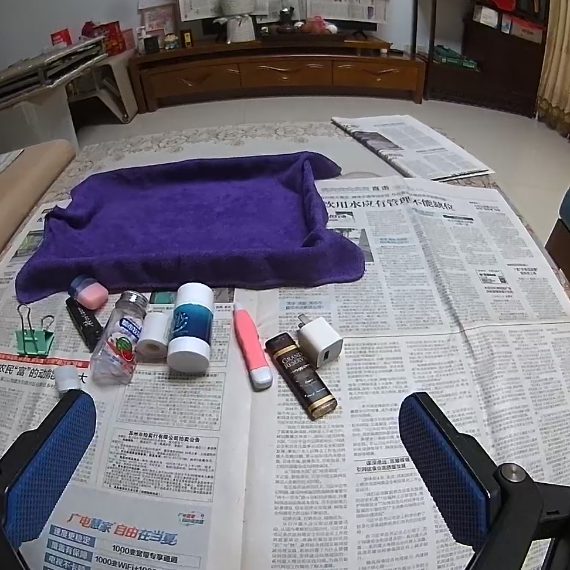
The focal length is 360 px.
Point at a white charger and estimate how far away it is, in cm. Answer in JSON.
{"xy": [320, 341], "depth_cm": 28.2}
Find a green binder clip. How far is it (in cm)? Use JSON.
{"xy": [33, 341], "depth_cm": 33.2}
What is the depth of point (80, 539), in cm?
20.3
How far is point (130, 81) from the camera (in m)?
1.92
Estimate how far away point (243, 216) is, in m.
0.44
